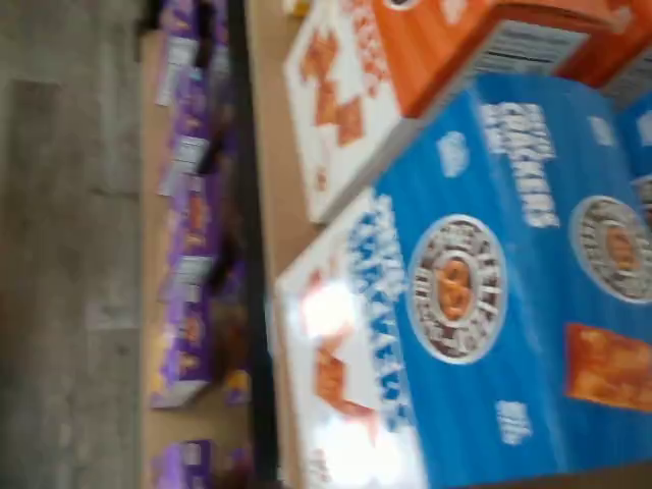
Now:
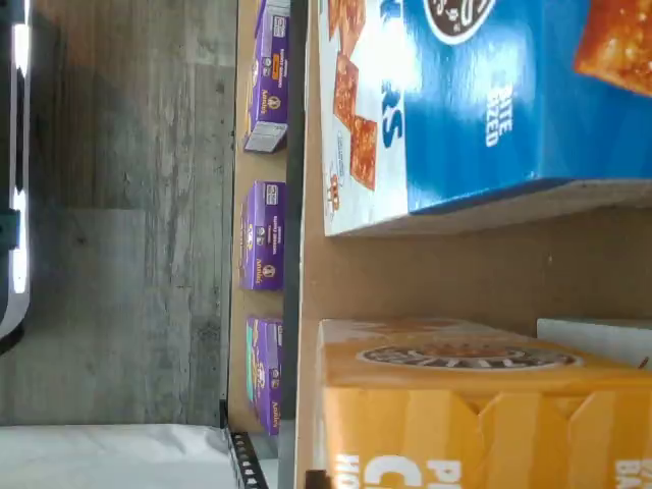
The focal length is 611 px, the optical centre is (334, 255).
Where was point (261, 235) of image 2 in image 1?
out of view
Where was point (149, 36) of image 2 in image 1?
[47, 304]
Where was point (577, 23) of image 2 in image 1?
[561, 366]
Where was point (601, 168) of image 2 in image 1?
[604, 462]
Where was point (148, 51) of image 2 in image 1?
[45, 318]
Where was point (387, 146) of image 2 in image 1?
[392, 430]
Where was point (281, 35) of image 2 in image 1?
[192, 296]
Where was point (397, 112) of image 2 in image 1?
[402, 405]
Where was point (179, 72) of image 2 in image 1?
[79, 335]
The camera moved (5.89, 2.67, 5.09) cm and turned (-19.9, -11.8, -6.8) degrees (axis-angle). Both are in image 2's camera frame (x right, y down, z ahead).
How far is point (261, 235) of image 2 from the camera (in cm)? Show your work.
Same point in image 1: out of view, so can't triangulate
Depth by eye ≈ 77.7 cm
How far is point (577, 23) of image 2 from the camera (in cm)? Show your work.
Same point in image 1: (561, 366)
Lens distortion: small
With the camera's turn undone = (561, 366) rotated by (19.9, 11.8, 6.8) degrees = (712, 189)
Shift in y = 189 - 23 = 166 px
Pixels from centre = 189 - 255 = -66 px
Depth = (focal length * move down - pixels from centre * move ahead) / shift = (611 * 2.67 - (-66) * 5.09) / 166 = (1631.37 - (-335.94)) / 166 = 1967.31 / 166 = 11.9 cm
